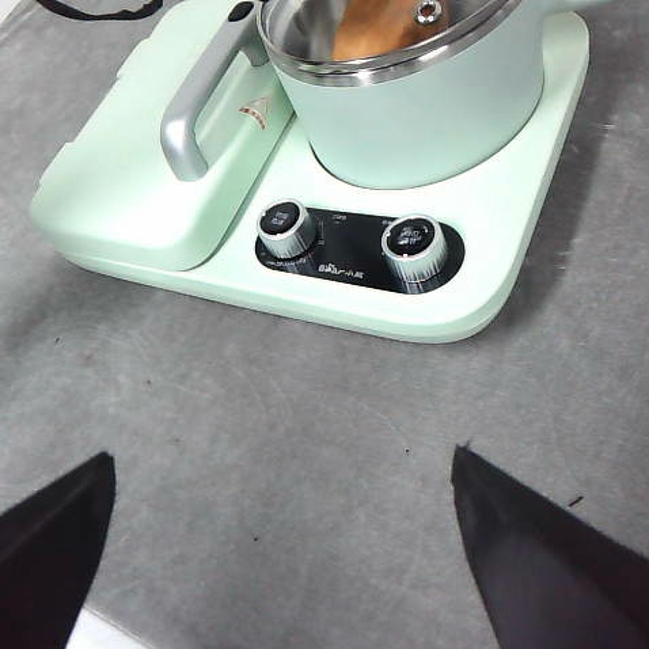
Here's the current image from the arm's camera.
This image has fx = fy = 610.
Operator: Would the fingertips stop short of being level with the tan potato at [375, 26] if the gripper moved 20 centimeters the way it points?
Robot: Yes.
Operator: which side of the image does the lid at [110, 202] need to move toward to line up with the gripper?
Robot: right
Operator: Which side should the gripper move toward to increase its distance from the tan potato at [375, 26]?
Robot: left
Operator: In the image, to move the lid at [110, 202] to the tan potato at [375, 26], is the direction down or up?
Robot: up
